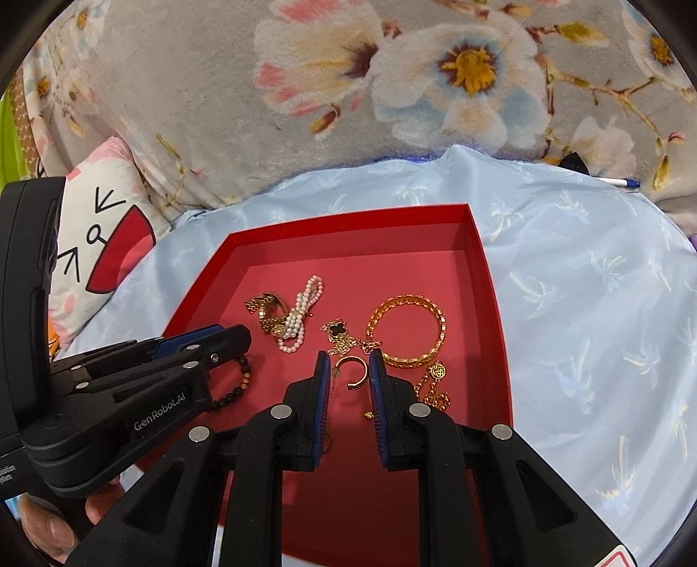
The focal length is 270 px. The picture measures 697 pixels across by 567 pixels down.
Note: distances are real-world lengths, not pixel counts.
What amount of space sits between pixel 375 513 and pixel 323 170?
40.6 centimetres

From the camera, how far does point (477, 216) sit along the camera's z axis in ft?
0.752

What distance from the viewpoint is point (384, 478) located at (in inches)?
5.06

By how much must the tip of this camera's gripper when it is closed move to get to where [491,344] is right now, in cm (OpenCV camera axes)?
(7.8, -0.8, 0.5)

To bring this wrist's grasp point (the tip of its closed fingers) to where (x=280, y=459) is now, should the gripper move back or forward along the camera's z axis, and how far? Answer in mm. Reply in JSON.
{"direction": "back", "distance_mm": 66}

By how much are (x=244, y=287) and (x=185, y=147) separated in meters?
0.308

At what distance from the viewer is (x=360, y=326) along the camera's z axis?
0.669 ft

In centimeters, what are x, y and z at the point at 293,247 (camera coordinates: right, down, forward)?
(-5.7, -4.6, 26.7)

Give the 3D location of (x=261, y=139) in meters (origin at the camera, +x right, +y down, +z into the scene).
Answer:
(-0.133, -0.229, 0.341)

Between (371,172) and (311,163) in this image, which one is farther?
(311,163)

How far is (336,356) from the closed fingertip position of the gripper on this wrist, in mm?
64

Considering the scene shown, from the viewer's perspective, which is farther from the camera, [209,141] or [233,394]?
[209,141]

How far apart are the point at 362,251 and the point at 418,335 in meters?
0.104

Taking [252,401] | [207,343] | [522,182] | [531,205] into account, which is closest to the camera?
[207,343]

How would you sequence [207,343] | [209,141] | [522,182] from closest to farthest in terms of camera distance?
1. [207,343]
2. [522,182]
3. [209,141]

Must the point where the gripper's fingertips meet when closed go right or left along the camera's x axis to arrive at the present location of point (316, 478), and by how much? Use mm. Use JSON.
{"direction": "left", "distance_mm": 22}

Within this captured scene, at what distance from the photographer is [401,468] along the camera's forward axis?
0.215 ft

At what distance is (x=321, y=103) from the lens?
0.925 ft

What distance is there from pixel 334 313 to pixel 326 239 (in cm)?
7.6

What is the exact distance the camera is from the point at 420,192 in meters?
0.263

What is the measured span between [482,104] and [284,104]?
0.828 ft

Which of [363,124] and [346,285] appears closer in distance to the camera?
[346,285]

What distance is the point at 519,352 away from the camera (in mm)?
152

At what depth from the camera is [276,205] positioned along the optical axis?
339 millimetres

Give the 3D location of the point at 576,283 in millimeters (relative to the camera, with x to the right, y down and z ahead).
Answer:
(184, -8, 163)

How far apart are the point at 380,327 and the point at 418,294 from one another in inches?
1.63

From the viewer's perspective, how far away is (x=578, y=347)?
13.7 cm
